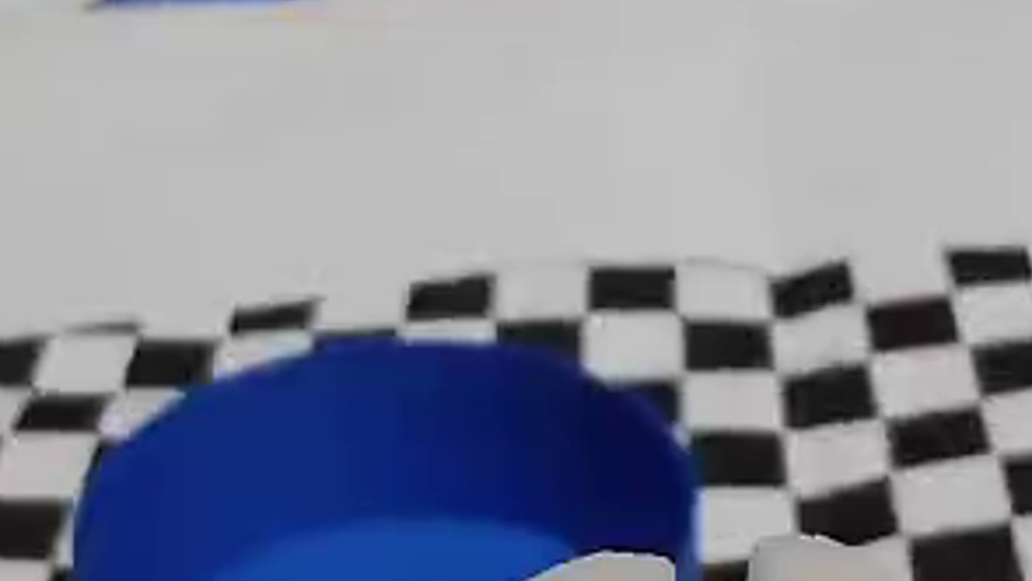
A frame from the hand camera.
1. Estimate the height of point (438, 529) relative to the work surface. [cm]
~0.0cm
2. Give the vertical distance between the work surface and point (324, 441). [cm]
~1.7cm
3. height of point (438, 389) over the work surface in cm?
~2.7cm
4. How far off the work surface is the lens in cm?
~22.2cm
